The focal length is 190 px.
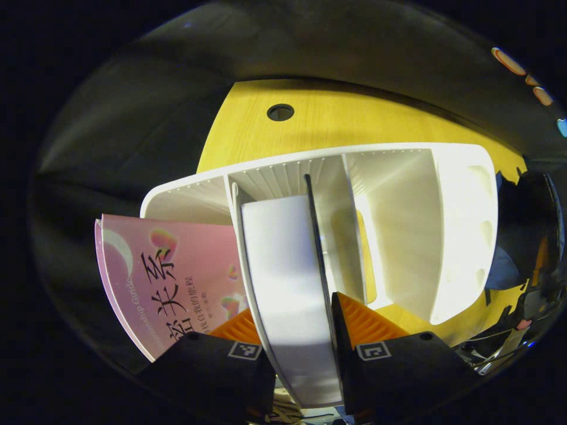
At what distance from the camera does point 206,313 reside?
13.1cm

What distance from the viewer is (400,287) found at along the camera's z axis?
0.724ft

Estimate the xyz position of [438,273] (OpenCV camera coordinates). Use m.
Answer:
(0.150, 0.070, 0.131)

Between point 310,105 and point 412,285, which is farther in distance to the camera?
point 310,105

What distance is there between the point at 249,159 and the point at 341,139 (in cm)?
17.7

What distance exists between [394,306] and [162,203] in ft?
1.305

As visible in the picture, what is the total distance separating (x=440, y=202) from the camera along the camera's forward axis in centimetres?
12.1

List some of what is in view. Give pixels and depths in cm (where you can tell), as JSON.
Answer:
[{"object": "yellow table", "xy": [333, 118], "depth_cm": 33.0}, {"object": "pink book", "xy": [168, 271], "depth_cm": 10.9}, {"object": "white book", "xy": [286, 277]}, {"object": "white shelf", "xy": [404, 195], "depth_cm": 18.3}]

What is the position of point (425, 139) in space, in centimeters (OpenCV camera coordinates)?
(31.9, -19.9, 31.3)

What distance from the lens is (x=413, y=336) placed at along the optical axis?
0.055m

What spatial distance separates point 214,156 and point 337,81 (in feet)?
1.135

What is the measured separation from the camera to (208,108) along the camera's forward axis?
1.311 ft

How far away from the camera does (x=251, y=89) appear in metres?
0.351

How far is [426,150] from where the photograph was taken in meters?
0.117

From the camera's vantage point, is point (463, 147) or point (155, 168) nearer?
point (463, 147)

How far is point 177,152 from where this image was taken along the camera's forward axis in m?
0.463

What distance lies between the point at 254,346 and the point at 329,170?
143 mm
